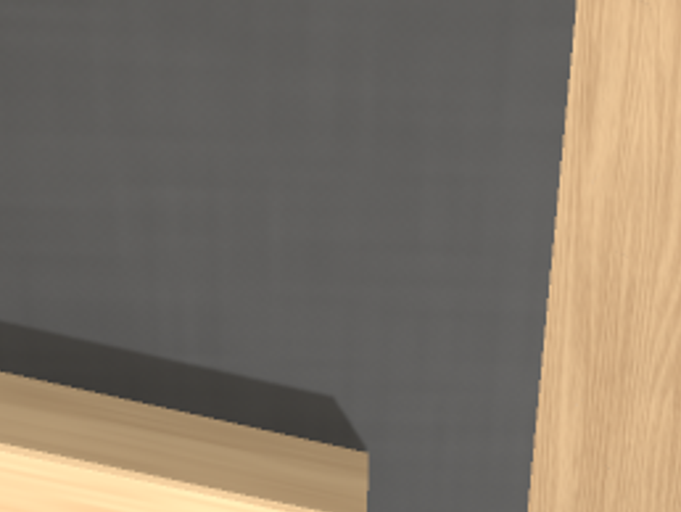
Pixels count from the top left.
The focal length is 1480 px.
depth of the block located at column 88, row 500: 25.9 cm
camera range to the spot at pixel column 547, row 428: 117.1 cm
depth of the spot at pixel column 442, row 207: 26.0 cm
the spot at pixel column 481, row 48 range from camera: 24.7 cm
range to the spot at pixel column 436, row 72: 24.9 cm
the spot at pixel column 312, row 233 depth value: 26.3 cm
camera range to the spot at pixel column 307, row 196: 26.0 cm
